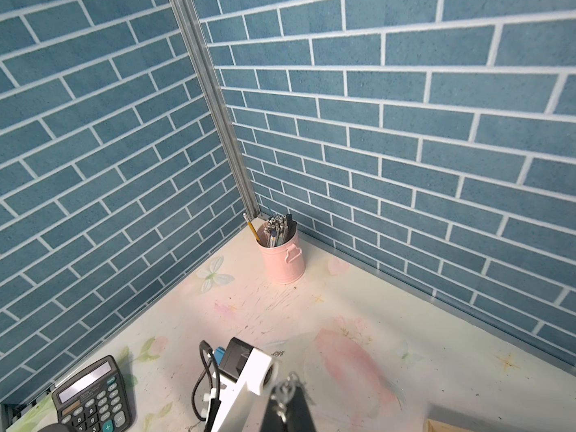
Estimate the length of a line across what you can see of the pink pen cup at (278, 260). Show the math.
True span ≈ 8.6 cm
Opposite edges: (265, 264), (302, 254)
Span in pixels = sqrt((302 - 265)^2 + (264 - 254)^2) = 38 px
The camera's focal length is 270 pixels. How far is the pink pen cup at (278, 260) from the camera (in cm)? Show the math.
Depth = focal length * true span / span in pixels = 270 * 8.6 / 38 = 61.1 cm
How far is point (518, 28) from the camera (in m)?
0.267
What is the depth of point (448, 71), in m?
0.326
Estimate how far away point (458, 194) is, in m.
0.401
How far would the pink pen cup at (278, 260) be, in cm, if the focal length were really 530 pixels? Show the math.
Depth = focal length * true span / span in pixels = 530 * 8.6 / 38 = 119.9 cm
